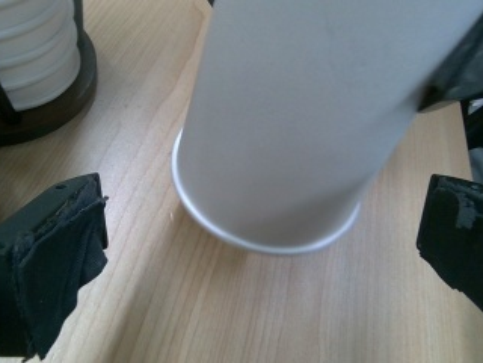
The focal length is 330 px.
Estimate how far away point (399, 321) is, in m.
0.180
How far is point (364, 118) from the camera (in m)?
0.083
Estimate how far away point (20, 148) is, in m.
0.168
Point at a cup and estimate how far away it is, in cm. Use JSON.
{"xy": [317, 68], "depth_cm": 7.6}
